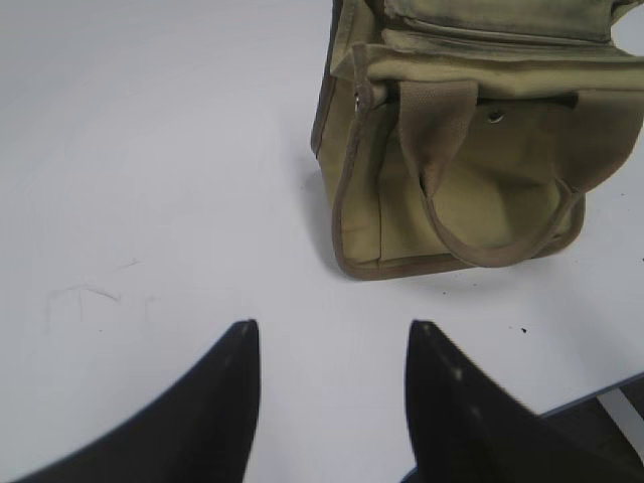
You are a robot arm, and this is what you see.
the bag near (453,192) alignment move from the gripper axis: 0.10 metres to the right, then 0.04 metres down.
